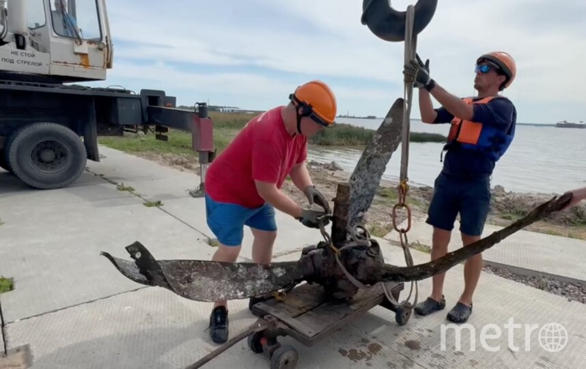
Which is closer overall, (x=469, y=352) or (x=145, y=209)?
(x=469, y=352)

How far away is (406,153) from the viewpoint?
7.37 ft

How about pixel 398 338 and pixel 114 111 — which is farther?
pixel 114 111

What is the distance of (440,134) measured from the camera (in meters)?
37.3

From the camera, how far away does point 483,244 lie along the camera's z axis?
1.81 m

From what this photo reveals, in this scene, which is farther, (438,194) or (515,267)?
(515,267)

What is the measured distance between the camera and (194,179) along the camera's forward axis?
7246 millimetres

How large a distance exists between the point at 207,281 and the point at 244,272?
242 millimetres

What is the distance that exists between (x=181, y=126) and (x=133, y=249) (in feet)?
15.9

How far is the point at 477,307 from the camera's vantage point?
2943mm

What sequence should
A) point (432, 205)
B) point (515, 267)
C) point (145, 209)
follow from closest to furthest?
point (432, 205) → point (515, 267) → point (145, 209)

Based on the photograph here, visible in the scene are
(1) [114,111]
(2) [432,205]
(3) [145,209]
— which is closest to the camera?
(2) [432,205]

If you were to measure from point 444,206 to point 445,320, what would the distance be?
77cm

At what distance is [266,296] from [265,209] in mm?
550

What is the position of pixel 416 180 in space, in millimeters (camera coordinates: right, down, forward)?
(3977, -121, 13203)

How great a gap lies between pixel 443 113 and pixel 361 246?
3.64 ft

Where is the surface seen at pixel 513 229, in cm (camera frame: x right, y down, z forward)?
(94, 19, 175)

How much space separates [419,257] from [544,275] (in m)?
1.05

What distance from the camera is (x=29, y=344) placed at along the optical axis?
90.1 inches

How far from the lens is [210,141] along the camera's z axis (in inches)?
228

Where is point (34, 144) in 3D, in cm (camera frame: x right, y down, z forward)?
(-365, -56, 578)

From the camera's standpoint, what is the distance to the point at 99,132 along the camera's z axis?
700 cm

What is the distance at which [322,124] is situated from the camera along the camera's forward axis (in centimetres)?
212
